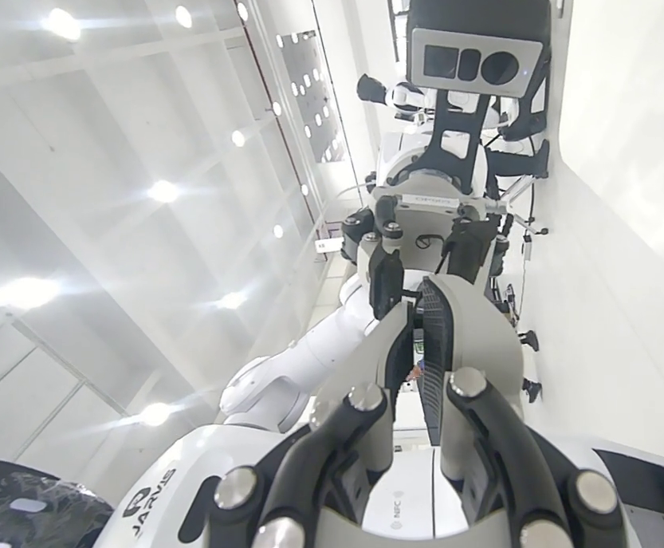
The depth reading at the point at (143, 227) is 4.94 metres.
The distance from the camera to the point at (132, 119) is 5.00 metres.
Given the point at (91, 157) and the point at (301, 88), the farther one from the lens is the point at (301, 88).
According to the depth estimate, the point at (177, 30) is 5.56 metres from the camera.
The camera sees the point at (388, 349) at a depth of 0.10 metres.
